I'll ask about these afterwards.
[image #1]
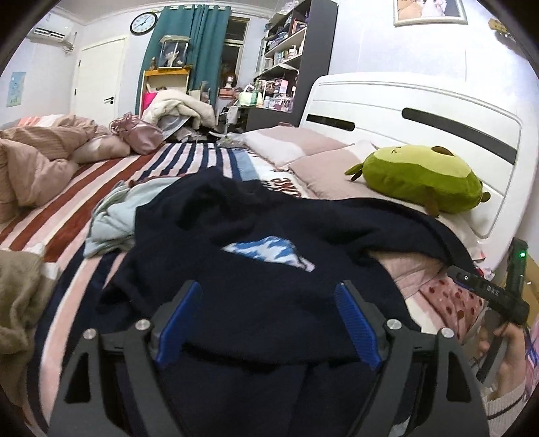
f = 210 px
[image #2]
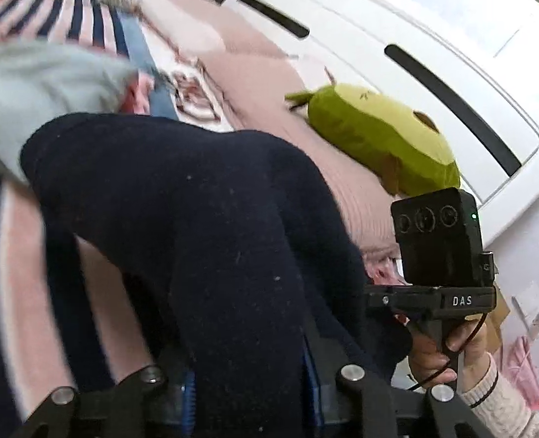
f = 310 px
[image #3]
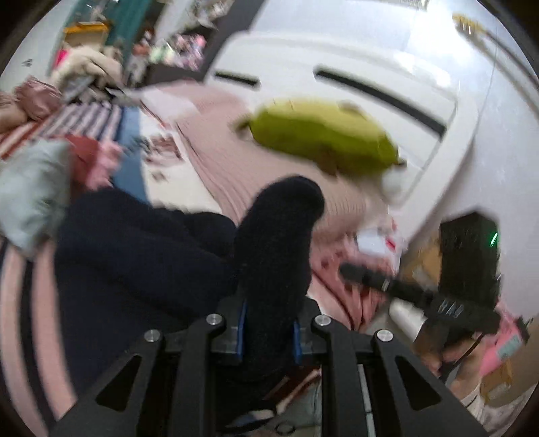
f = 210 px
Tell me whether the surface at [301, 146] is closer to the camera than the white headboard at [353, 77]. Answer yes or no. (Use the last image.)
Yes

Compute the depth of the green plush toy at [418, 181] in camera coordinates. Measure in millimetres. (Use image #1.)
391mm

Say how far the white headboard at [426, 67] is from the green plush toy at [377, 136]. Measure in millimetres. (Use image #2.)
426mm

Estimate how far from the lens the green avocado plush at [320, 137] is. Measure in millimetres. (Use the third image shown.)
385mm

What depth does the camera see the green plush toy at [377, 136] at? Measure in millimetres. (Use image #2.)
542mm

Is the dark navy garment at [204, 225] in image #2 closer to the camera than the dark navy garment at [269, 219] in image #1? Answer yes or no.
Yes

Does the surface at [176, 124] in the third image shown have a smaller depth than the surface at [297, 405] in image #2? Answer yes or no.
No

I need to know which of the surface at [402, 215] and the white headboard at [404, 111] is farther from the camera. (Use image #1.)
The white headboard at [404, 111]

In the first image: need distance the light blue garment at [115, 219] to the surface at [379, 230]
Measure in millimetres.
476mm

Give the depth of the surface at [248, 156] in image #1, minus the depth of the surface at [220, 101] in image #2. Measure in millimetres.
374mm

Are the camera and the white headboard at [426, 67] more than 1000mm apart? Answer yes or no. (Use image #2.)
No

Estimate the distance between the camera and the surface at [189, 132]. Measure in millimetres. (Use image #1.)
1631mm

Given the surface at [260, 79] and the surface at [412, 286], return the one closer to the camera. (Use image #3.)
The surface at [412, 286]

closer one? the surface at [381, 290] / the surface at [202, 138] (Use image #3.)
The surface at [381, 290]

